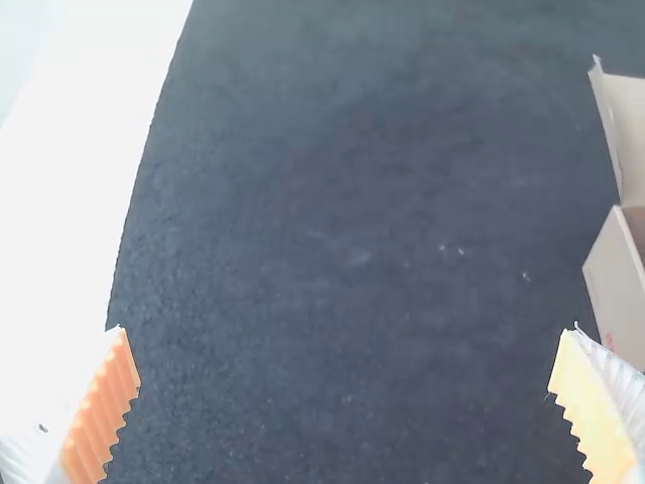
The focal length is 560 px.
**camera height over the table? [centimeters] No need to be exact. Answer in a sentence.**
The camera is at 38 cm.

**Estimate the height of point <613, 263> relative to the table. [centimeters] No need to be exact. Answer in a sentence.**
Its height is 6 cm.

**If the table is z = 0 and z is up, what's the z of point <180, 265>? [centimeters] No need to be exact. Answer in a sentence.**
Its height is 0 cm.

